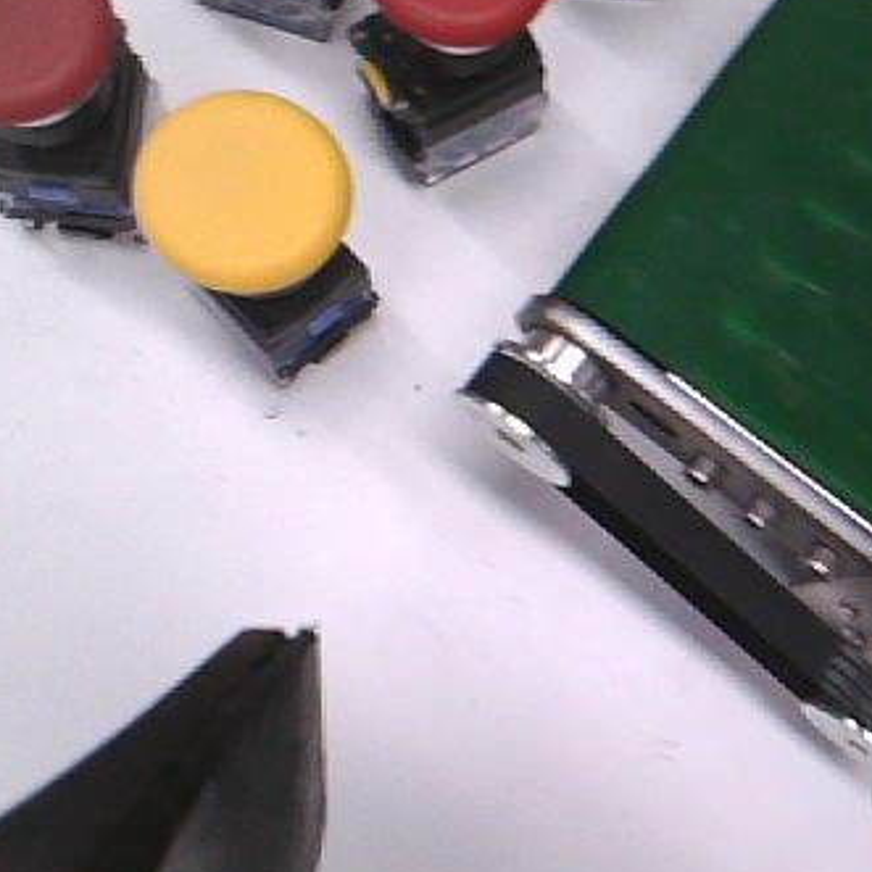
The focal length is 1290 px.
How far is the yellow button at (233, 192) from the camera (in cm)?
23.3
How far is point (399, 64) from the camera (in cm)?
28.7
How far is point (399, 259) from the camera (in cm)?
31.6
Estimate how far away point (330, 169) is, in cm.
24.2
